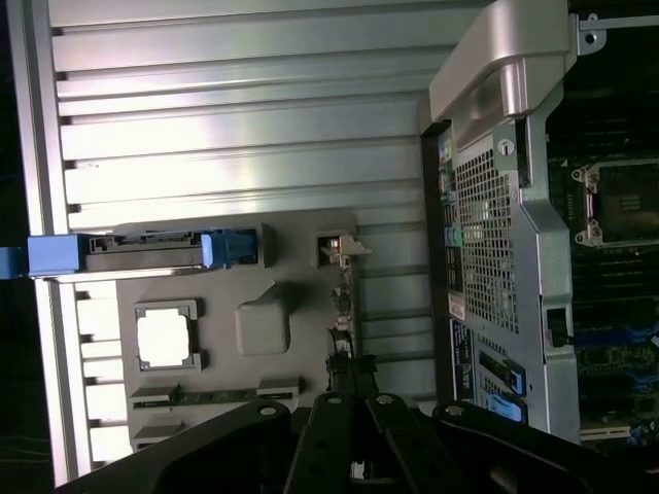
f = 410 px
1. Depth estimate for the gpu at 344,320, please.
About 0.294 m.
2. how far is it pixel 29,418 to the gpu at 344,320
Just about 1.433 m.
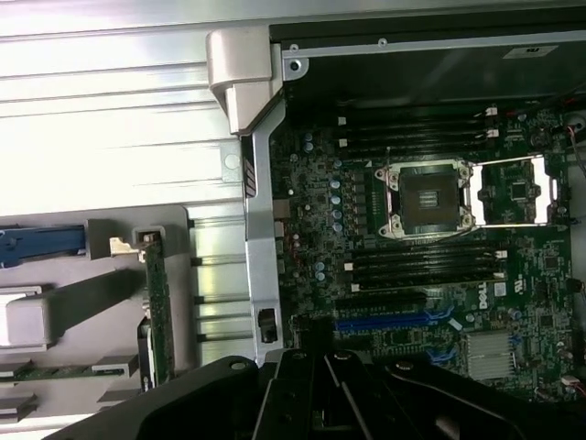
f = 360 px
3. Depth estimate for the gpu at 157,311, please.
About 0.304 m.
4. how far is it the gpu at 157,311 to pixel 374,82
Just about 0.256 m.
